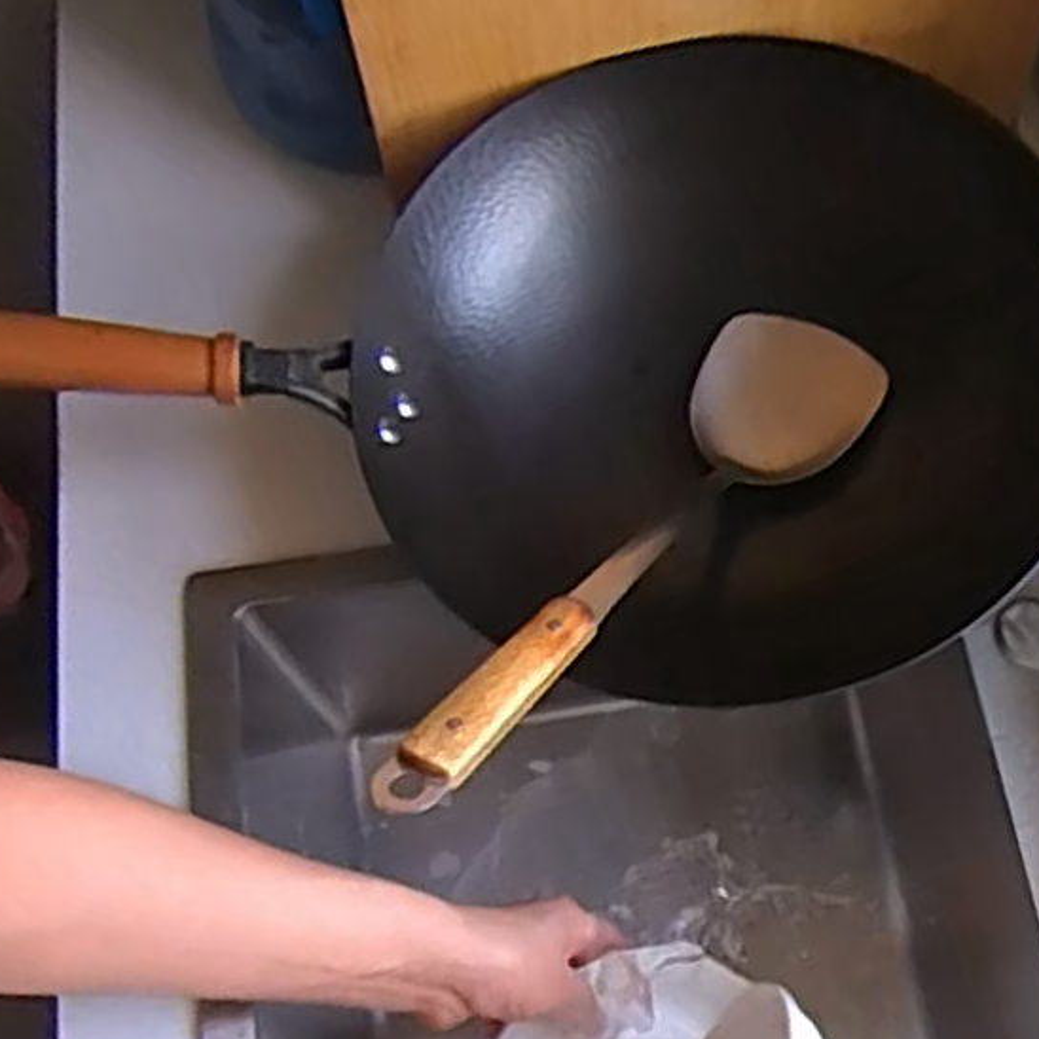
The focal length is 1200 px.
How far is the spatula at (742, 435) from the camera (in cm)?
52.8
